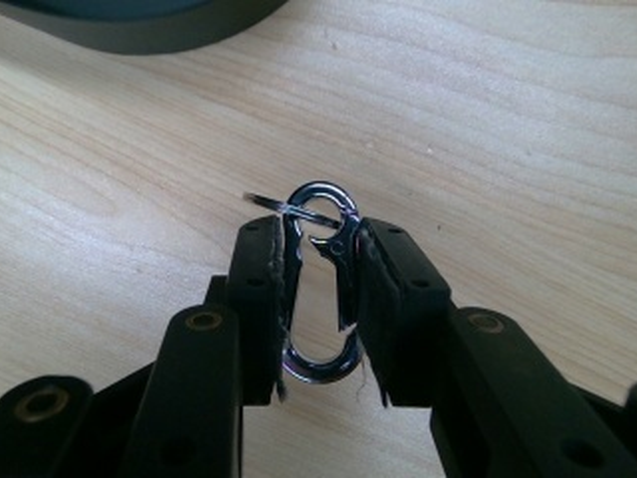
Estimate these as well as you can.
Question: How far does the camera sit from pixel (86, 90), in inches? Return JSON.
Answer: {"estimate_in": 5.6}

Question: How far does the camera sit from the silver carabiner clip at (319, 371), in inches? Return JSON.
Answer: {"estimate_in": 4.3}

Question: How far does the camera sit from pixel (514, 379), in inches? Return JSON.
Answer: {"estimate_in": 2.4}

